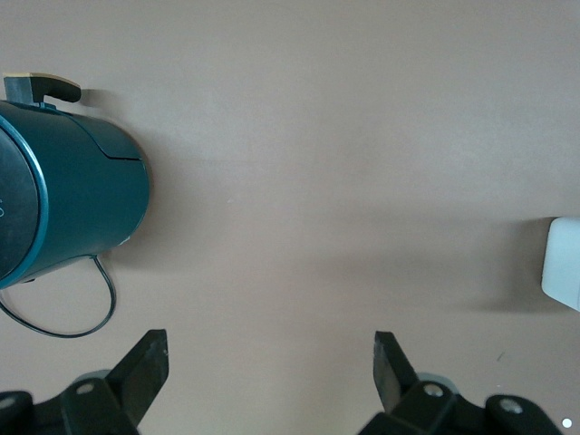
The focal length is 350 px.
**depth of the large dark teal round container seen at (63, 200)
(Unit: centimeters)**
About 37.6 cm

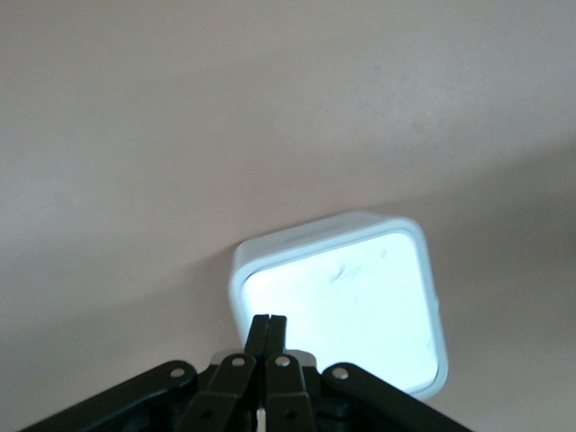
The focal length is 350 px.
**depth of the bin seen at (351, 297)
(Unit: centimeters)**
About 26.0 cm

